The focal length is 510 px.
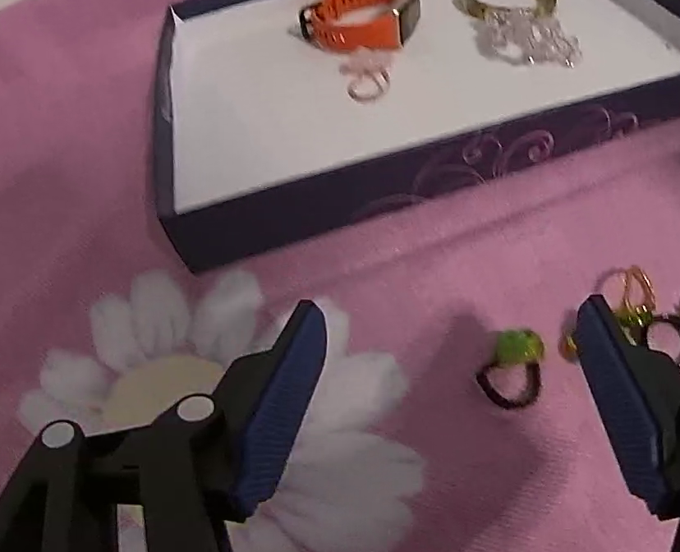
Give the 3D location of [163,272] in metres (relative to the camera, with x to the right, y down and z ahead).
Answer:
(-0.069, 0.001, 0.189)

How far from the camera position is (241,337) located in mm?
170

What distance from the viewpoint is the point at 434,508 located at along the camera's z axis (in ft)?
0.422

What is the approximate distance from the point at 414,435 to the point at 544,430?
38 mm

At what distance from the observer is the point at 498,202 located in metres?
0.187

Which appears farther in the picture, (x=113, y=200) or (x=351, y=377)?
(x=113, y=200)

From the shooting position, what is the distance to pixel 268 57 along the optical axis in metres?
0.264

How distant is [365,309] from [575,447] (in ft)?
0.263

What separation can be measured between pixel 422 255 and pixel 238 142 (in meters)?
0.104

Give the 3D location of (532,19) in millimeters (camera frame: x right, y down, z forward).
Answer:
(111, -151, 256)

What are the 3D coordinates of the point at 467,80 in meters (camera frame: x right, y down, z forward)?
(0.062, -0.097, 0.231)

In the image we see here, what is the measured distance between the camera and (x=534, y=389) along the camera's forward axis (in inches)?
5.64

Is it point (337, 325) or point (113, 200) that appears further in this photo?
point (113, 200)

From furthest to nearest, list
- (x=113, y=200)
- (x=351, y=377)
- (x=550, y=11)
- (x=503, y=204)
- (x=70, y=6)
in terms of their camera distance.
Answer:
(x=70, y=6) > (x=550, y=11) > (x=113, y=200) > (x=503, y=204) > (x=351, y=377)

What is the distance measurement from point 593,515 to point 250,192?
14.3 cm

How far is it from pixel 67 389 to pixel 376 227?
0.436ft

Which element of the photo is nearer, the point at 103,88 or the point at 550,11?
the point at 550,11

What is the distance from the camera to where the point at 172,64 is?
252mm

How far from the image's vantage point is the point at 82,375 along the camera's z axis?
166 mm

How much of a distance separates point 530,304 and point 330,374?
0.227ft

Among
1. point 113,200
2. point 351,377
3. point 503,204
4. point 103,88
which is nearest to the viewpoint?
point 351,377

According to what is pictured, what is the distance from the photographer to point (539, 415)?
0.139 m

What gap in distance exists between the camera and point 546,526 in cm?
11.9
